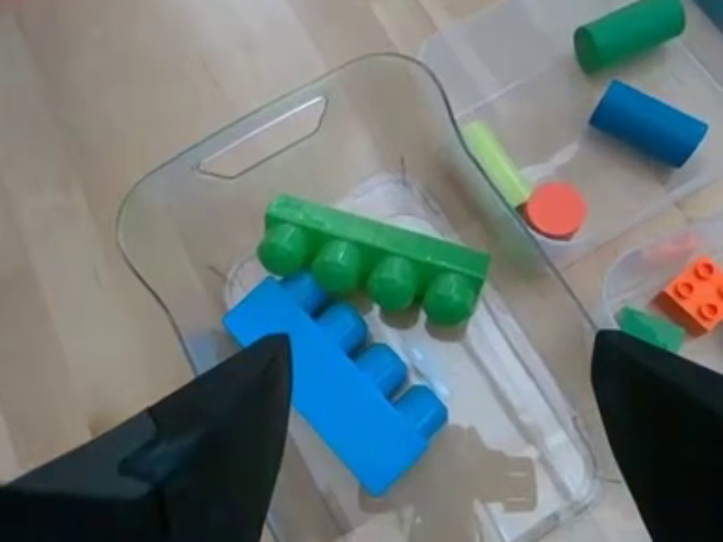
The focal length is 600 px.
Which is nearer to the camera, would you say: the point at 355,271 or the point at 684,47?
a) the point at 355,271 b) the point at 684,47
Answer: a)
Which is nearer to the camera, would you say: the point at 662,108 or the point at 222,368?
a) the point at 222,368 b) the point at 662,108
Answer: a)
Which is nearer to the camera, would you say: the point at 679,186 or the point at 391,455?
a) the point at 679,186 b) the point at 391,455
Answer: b)
what is distance of the point at 547,262 to the camera
a) 36 cm b) 71 cm
Answer: a)
